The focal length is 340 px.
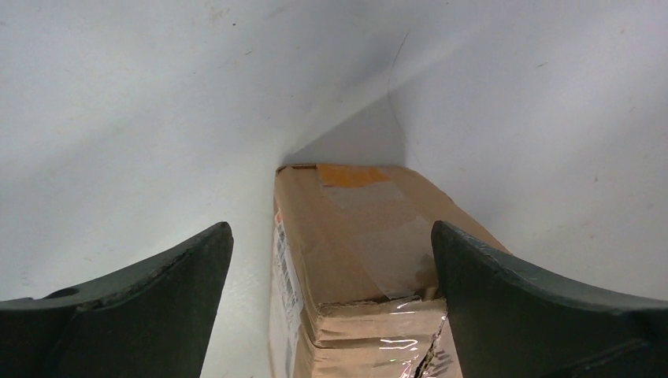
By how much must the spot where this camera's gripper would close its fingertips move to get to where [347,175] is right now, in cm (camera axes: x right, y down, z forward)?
(1.0, -2.7, 7.3)

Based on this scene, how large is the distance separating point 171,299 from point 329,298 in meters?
0.06

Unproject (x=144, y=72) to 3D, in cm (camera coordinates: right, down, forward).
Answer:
(-9.8, -6.0, 17.2)

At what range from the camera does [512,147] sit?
266mm

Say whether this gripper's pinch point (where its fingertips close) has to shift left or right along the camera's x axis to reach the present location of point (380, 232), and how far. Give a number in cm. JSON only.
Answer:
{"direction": "right", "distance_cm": 2.4}

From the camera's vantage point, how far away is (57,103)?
16.8 centimetres

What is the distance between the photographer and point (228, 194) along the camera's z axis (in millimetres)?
218

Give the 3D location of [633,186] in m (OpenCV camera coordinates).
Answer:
(0.298, -0.004, 0.336)

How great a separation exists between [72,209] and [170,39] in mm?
115

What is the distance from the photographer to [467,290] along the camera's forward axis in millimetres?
109

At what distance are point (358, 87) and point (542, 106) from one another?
150 mm

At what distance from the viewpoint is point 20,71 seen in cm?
15.8

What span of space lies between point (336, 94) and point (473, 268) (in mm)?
137

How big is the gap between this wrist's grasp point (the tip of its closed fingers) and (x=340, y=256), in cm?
1.3

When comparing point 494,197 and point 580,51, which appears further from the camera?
point 494,197

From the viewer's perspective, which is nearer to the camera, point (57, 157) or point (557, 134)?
point (57, 157)

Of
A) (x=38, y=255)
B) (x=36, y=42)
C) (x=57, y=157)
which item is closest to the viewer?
(x=36, y=42)

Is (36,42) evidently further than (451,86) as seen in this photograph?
No

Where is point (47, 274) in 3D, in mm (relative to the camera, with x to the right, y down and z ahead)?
(-182, 53, 211)

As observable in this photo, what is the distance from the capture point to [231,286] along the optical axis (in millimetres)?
256

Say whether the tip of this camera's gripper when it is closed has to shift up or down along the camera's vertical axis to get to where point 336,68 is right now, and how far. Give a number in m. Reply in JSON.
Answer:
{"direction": "up", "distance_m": 0.088}

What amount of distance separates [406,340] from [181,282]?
0.09 meters

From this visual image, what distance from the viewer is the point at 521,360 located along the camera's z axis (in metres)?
0.08

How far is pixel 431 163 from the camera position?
252 millimetres

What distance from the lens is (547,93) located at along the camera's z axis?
25.0cm

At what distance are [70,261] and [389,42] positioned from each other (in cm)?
23.8

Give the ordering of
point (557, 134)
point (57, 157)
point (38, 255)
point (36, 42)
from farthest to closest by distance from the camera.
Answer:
point (557, 134)
point (38, 255)
point (57, 157)
point (36, 42)
